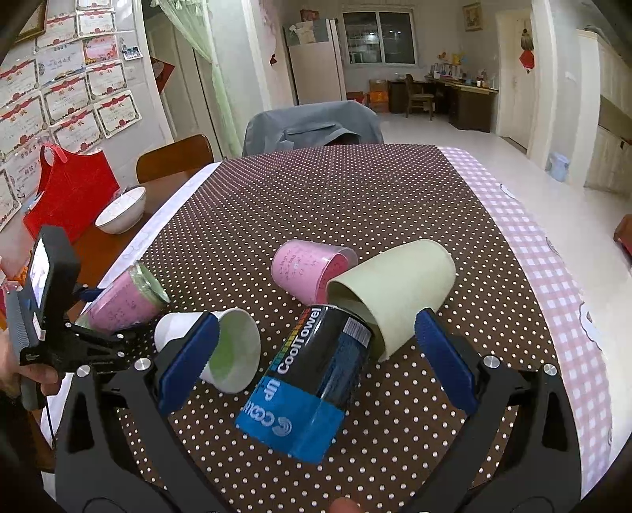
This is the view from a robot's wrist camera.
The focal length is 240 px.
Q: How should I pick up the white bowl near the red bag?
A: Hold it gently by its rim or sides and keep it level so that it doesn't slip or tip.
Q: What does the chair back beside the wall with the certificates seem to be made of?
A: Brown wood
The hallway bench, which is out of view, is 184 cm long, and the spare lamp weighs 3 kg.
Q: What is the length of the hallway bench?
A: The hallway bench is 184 cm long.
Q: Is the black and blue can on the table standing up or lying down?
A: The black and blue can is lying on its side.
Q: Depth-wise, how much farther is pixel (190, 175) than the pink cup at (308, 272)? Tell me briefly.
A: About 42.7 cm further away.
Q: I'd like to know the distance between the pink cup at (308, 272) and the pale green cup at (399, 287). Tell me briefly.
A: Straight line: 8.6 cm.
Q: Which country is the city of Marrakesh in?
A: Morocco
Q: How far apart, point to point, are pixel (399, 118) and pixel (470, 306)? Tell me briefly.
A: Roughly 444.5 cm in a straight line.
